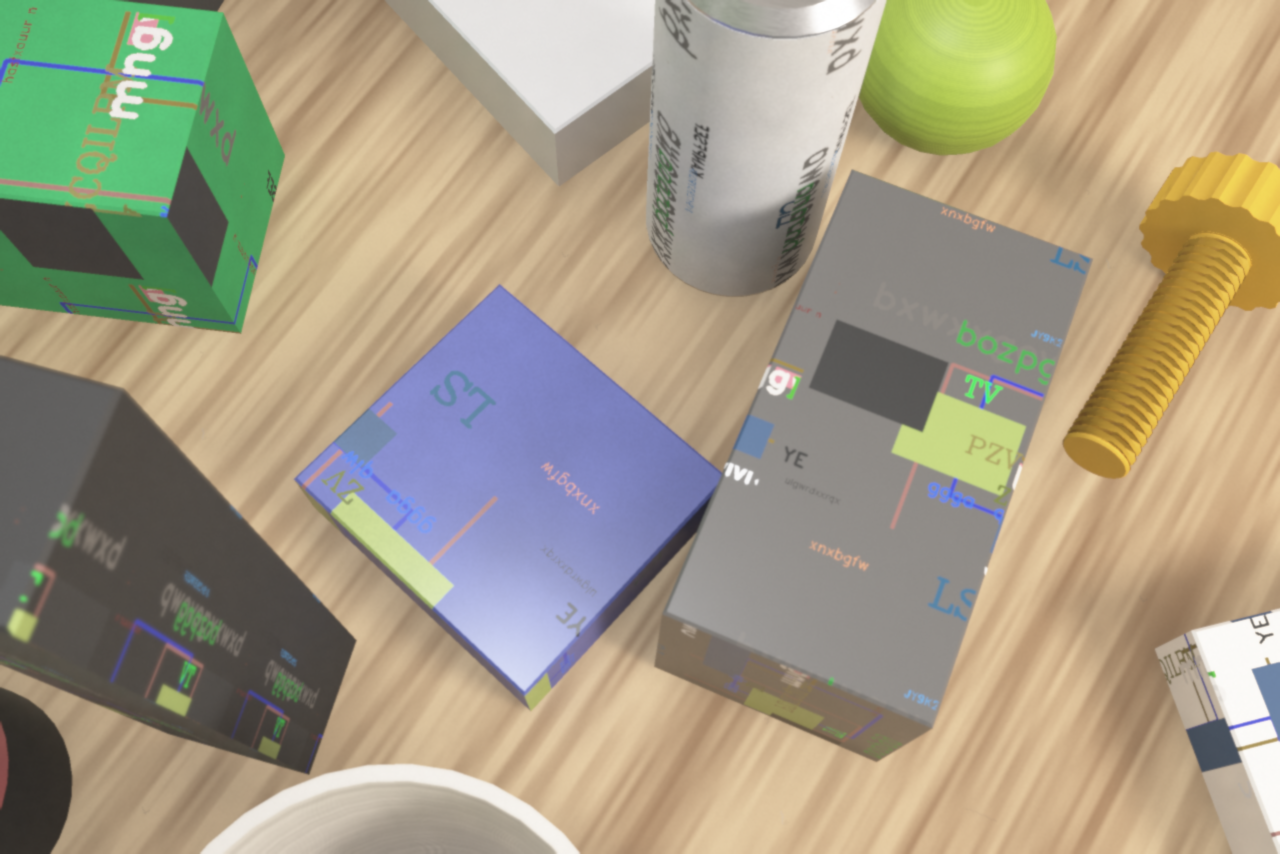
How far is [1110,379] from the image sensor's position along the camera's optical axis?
1.208ft

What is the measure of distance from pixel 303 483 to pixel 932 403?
164 millimetres

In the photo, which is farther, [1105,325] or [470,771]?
[1105,325]

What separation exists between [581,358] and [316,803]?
154 millimetres

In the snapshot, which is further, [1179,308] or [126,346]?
[126,346]

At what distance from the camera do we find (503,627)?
340 mm

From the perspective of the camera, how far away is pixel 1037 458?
0.388m

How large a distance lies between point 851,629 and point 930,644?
0.71 inches

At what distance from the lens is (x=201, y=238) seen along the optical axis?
14.00 inches

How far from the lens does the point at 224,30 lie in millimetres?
355

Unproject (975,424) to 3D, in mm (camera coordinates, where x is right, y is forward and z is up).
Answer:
(80, 318, 1)

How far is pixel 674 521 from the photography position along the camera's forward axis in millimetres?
350

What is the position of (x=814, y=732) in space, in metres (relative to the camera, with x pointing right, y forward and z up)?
(0.047, 0.354, -0.082)

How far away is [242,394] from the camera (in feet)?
1.282

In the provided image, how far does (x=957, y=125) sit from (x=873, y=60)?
31 millimetres

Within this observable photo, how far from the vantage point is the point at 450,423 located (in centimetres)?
35.9

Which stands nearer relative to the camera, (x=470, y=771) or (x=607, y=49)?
(x=470, y=771)
